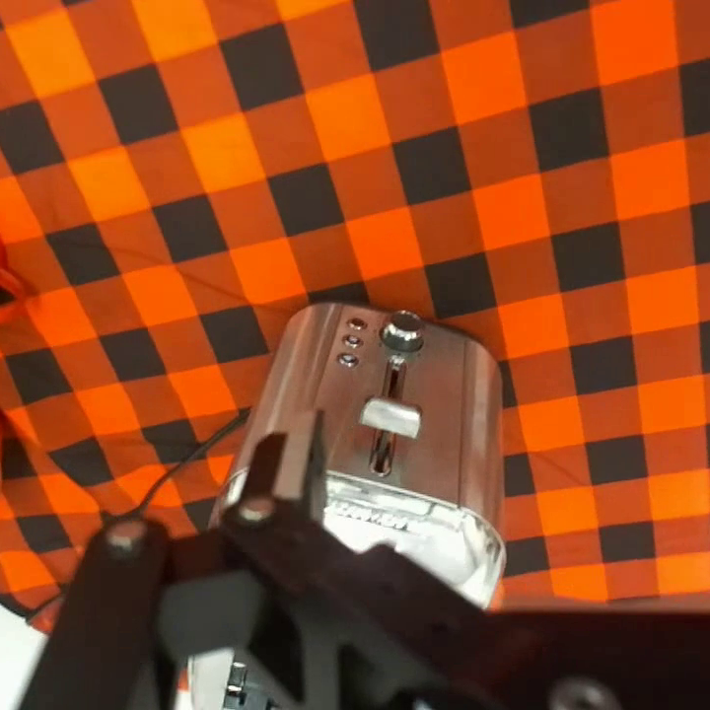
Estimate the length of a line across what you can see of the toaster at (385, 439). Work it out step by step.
Actual span ~ 13.5 cm
Opposite edges: (259, 398), (501, 477)
Span in pixels = sqrt((501 - 259)**2 + (477 - 398)**2) = 255 px
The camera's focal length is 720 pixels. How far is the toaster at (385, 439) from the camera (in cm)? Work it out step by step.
Depth = focal length * actual span / span in pixels = 720 * 13.5 / 255 = 38.1 cm
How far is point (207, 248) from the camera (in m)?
0.47
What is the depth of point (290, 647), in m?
0.12
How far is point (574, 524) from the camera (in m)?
0.54
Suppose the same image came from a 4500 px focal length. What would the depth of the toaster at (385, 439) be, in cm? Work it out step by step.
Depth = focal length * actual span / span in pixels = 4500 * 13.5 / 255 = 238.2 cm
